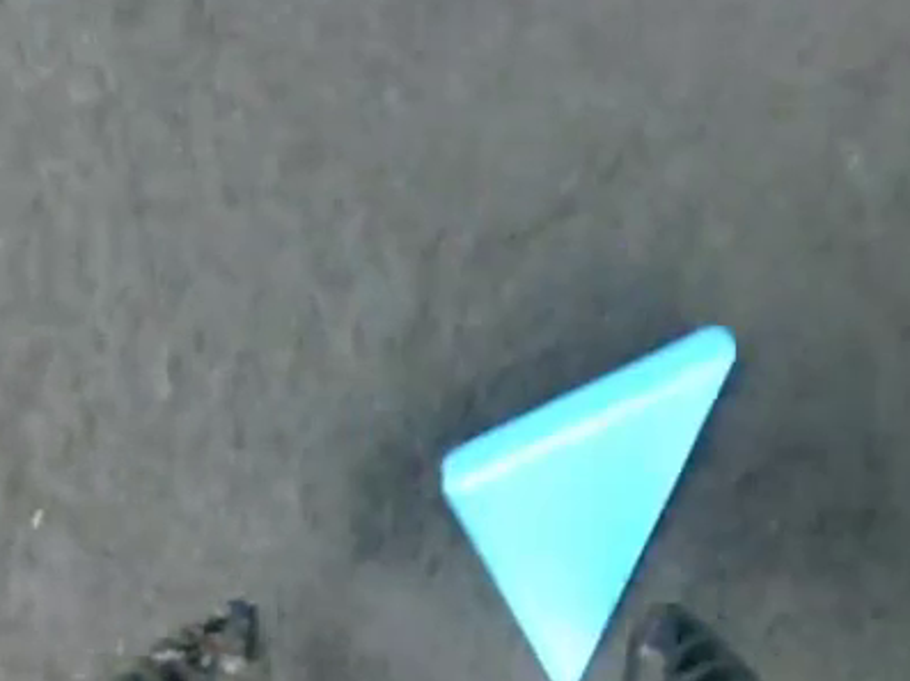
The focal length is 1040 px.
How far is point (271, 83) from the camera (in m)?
0.11
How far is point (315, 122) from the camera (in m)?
0.11
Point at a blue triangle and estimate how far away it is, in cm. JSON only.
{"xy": [590, 498], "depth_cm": 12.0}
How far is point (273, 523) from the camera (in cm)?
13.2
